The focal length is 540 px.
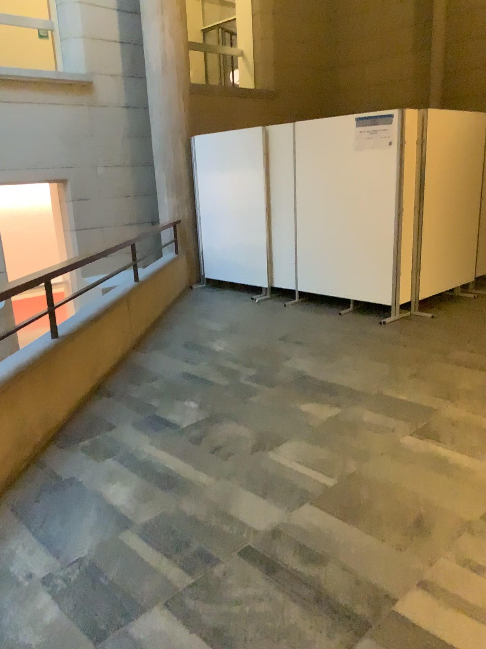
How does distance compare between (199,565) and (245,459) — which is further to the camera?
(245,459)

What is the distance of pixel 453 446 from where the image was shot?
2852 millimetres

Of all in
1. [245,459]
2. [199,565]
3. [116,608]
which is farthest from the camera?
[245,459]

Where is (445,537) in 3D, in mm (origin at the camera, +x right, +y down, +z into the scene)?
(814, 879, 2150)

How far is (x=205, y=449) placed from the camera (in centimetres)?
298

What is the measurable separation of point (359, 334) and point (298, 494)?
2.53m

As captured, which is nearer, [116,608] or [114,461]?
[116,608]

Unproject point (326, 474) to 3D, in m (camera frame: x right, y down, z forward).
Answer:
(0.42, 0.77, 2.66)

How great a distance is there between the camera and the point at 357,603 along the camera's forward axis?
1.85 metres

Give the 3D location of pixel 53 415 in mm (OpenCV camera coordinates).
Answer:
(-1121, 584, 3193)

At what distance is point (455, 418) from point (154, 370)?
2.21 meters

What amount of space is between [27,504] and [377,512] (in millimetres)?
1600

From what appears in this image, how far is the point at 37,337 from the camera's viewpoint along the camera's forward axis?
3223 mm

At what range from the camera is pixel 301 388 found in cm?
373

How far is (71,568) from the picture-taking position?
2.09 metres

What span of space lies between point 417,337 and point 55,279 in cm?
302

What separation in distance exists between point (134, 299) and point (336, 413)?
2405mm

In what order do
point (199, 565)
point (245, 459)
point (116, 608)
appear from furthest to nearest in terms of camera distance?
point (245, 459) → point (199, 565) → point (116, 608)

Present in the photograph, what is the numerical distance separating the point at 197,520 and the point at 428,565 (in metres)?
0.96

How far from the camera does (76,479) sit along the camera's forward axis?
2.71 meters

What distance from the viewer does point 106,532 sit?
230 centimetres

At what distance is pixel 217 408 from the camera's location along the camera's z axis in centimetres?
349
